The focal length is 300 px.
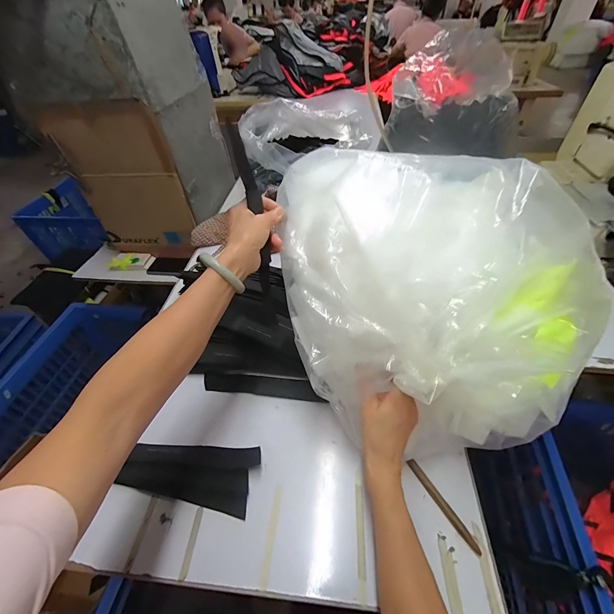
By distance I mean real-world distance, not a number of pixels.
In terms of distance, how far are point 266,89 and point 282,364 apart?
205.0 cm

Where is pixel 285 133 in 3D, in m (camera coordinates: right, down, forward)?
(-0.076, -0.628, 1.078)

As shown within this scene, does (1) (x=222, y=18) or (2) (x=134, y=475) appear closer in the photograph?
(2) (x=134, y=475)

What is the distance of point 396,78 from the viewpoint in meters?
0.86

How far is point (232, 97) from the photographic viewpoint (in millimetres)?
2064

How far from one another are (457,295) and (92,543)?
1.817 ft

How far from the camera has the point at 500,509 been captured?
2.966 feet

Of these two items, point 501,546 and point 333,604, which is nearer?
point 333,604

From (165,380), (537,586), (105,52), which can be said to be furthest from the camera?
(537,586)

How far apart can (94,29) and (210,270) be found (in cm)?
60.0

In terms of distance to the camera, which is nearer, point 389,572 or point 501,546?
point 389,572

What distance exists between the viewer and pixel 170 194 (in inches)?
33.39

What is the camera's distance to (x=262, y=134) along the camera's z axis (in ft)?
3.34

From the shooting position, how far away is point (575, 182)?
835 mm

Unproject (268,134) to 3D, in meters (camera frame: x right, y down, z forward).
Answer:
(-0.134, -0.601, 1.038)

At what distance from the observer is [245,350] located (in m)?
0.57

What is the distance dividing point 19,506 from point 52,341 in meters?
1.07

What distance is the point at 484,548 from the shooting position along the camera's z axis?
0.37 meters

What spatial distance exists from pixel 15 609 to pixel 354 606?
13.21 inches

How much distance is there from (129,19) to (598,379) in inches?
70.83

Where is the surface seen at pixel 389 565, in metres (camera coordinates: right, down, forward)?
(0.084, 0.264, 0.304)

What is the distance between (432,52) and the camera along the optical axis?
779mm

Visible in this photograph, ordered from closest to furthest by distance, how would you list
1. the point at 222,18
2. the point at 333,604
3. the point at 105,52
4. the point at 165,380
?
the point at 165,380
the point at 333,604
the point at 105,52
the point at 222,18
